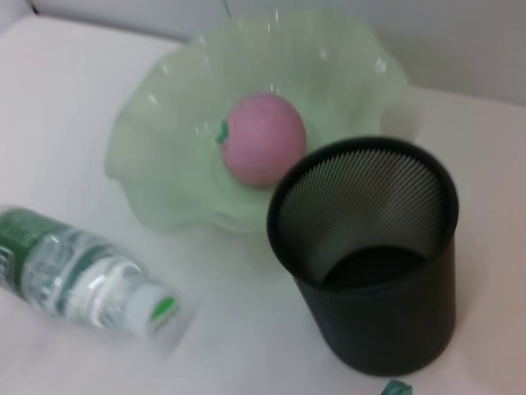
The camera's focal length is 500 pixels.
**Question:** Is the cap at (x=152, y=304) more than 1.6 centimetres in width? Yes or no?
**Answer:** Yes

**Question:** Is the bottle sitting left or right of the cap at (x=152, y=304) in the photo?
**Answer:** Left

